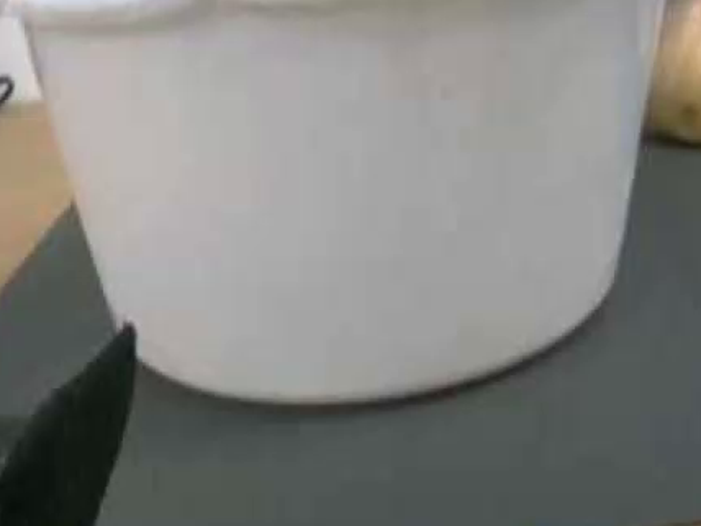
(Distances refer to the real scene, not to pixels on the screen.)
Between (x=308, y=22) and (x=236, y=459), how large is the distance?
0.293 feet

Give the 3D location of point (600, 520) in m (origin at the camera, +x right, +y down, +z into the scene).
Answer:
(0.058, 0.045, 0.180)

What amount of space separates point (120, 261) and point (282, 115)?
0.239 feet

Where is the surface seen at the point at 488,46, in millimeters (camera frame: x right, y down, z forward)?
(33, -38, 191)

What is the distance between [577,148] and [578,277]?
34mm

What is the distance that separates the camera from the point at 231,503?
0.659ft

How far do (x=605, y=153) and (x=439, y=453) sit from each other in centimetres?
8.0

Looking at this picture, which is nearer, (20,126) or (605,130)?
(605,130)

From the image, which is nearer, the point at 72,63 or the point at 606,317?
the point at 72,63

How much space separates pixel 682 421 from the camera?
0.207m

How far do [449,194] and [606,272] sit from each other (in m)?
0.078

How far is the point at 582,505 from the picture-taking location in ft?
0.607

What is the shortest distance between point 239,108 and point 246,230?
0.97 inches

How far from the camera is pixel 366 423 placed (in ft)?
0.728

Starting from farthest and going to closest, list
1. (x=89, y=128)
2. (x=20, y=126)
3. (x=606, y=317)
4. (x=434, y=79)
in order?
(x=20, y=126) → (x=606, y=317) → (x=89, y=128) → (x=434, y=79)

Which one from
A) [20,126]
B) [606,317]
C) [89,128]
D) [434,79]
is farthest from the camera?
[20,126]

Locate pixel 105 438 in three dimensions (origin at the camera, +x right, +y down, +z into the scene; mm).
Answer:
(-35, 19, 116)

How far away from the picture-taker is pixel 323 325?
21.4 cm

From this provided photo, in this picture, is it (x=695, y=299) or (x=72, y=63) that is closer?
(x=72, y=63)

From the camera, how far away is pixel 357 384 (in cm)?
22.1

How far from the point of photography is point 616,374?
228mm

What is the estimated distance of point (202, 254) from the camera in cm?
21.5

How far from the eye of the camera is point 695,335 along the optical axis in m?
0.243
